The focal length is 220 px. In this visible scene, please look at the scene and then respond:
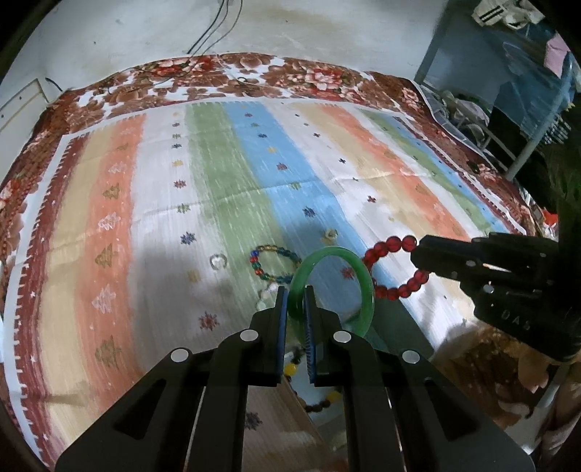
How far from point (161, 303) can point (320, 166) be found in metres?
0.373

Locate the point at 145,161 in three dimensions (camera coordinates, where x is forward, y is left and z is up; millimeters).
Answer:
(345, 292, 154)

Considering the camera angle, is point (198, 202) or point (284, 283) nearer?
point (284, 283)

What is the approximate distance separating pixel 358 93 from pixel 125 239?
1046mm

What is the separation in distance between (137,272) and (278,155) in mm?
335

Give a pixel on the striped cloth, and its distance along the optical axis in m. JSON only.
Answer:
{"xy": [153, 203], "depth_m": 0.297}

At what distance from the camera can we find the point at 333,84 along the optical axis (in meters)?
0.794

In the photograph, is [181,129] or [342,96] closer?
[181,129]

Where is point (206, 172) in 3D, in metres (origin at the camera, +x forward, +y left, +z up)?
(0.360, 0.157, 0.118)

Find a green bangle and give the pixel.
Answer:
[368,287]

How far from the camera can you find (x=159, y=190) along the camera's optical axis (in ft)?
1.030

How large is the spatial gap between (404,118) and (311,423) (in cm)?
115.1

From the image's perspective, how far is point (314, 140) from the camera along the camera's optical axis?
0.497 meters

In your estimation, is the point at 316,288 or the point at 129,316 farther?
the point at 316,288

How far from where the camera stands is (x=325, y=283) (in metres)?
0.288

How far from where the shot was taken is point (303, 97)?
0.690m

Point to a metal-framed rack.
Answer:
(532, 149)

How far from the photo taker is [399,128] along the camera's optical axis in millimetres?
746

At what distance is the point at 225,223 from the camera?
1.005 ft

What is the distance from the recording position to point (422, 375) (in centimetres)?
5.2
